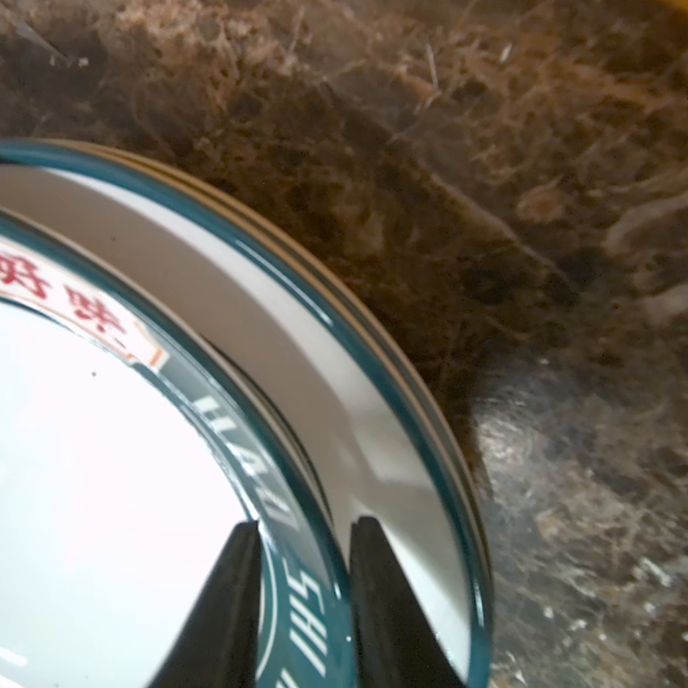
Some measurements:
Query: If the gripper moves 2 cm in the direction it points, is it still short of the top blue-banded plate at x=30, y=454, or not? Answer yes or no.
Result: Yes.
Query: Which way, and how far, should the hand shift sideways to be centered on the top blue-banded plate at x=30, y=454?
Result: Left by 76 mm.
